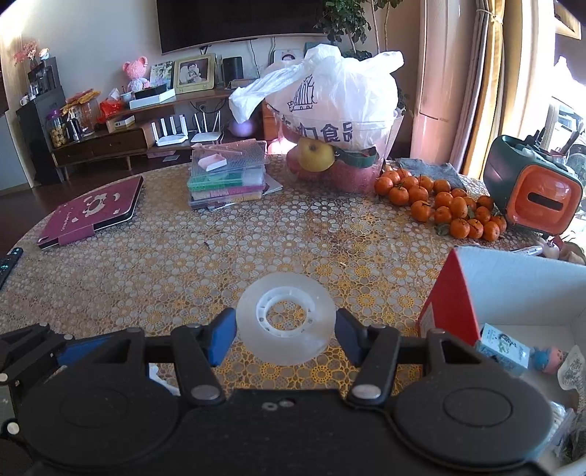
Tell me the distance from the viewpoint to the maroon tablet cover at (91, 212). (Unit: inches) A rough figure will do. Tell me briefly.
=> Roughly 17 inches from the viewpoint.
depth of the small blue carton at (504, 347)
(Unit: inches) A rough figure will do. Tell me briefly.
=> Estimated at 8 inches.
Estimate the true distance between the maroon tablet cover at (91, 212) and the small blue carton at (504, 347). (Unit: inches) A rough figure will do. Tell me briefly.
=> Best guess: 27 inches.
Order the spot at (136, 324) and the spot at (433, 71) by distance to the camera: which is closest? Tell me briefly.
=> Should be the spot at (136, 324).
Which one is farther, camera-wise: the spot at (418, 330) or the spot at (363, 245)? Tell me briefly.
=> The spot at (363, 245) sits farther back.
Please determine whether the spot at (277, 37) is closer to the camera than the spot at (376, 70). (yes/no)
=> No
